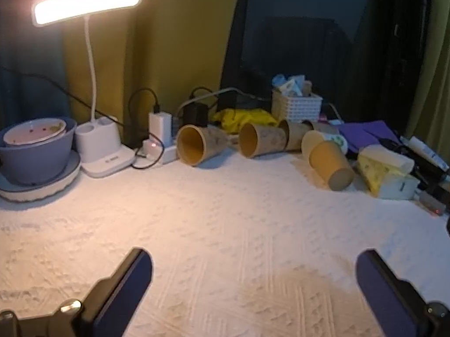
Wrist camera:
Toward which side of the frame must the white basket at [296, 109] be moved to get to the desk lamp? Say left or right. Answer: left
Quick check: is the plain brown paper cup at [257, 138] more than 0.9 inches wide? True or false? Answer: true
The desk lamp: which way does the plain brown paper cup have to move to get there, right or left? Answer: left
